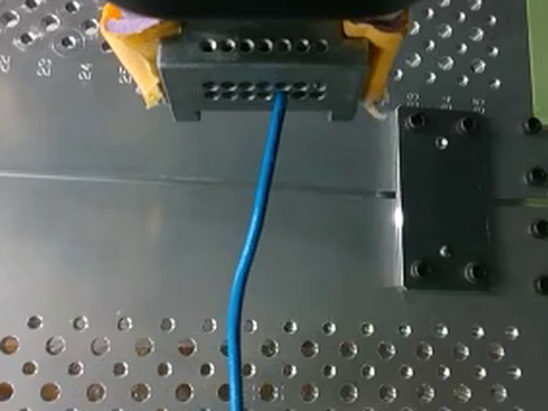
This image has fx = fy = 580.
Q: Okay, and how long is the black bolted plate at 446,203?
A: The estimate for the length of the black bolted plate at 446,203 is 99 mm.
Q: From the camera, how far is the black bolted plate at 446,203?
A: The black bolted plate at 446,203 sits 315 mm from the camera.
